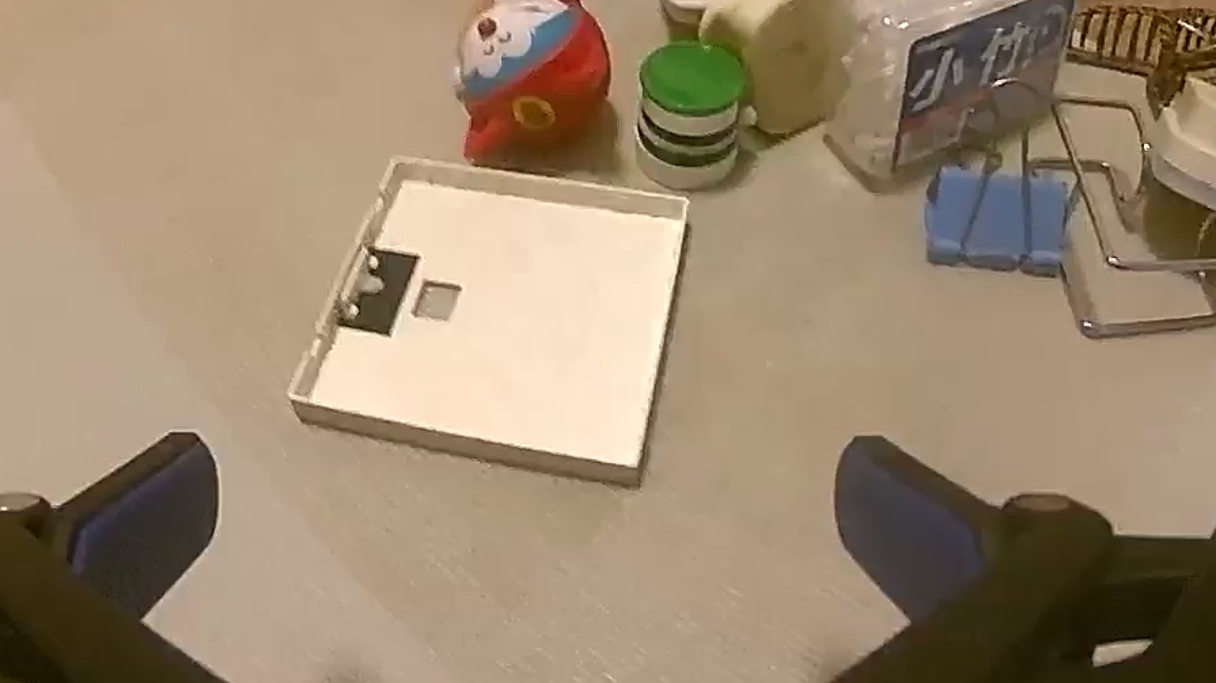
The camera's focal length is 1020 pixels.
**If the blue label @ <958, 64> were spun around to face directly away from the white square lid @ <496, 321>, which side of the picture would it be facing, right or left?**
right

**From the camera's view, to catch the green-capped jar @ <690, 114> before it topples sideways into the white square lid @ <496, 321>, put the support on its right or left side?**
left

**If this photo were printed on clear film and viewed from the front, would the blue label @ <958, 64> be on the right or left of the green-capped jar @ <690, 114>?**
right

